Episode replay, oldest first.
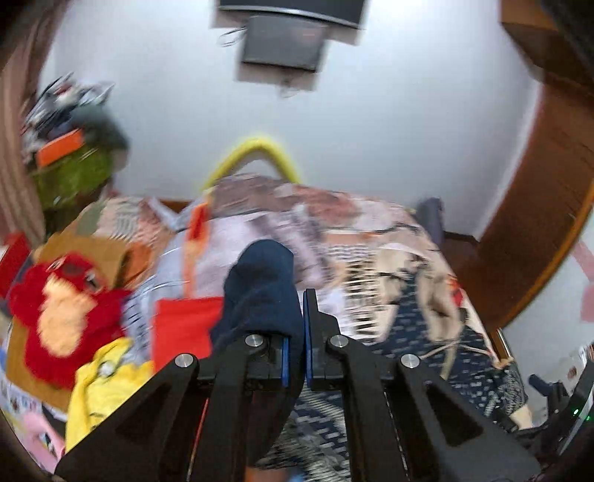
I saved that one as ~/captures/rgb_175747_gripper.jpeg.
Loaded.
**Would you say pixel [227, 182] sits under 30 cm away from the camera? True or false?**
False.

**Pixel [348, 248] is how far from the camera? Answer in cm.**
Approx. 55.8 cm.

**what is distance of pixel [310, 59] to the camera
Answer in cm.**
Approx. 82.5 cm.

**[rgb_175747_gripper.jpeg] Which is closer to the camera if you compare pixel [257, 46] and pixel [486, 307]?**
Pixel [257, 46].

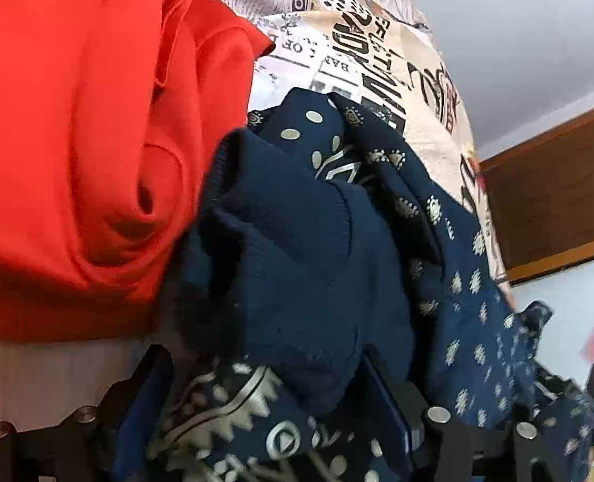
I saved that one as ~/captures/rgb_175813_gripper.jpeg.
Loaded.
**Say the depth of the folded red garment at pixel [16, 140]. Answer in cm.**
Approx. 5.9 cm.

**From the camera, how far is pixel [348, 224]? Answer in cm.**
Approx. 11.3 cm.

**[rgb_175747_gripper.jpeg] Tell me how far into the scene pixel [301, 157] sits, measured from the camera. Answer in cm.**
Approx. 123.1 cm.

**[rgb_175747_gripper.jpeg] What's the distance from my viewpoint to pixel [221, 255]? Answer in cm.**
Approx. 41.5 cm.

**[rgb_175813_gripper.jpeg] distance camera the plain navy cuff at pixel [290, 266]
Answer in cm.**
Approx. 8.6 cm.

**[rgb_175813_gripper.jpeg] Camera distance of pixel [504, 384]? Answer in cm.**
Approx. 17.5 cm.

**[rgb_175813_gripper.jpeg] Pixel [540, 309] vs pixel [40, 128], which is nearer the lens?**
Pixel [40, 128].

